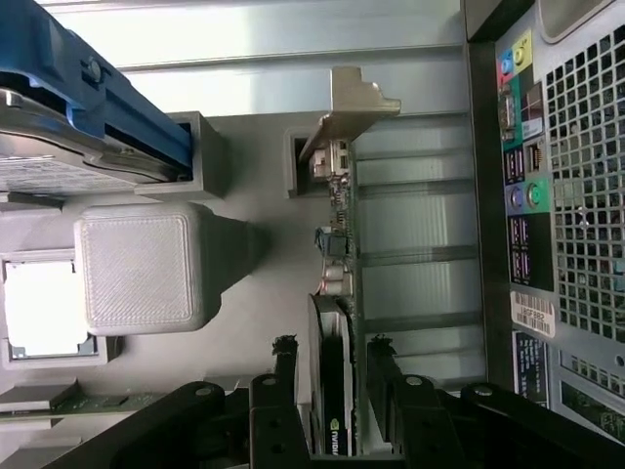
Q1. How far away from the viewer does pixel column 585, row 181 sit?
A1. roughly 151 mm

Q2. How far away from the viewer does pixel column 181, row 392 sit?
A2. roughly 99 mm

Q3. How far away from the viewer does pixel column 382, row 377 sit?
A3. roughly 116 mm

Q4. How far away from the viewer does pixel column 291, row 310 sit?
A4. roughly 223 mm

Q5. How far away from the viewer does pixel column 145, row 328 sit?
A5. roughly 83 mm

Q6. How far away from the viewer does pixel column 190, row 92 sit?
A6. roughly 227 mm

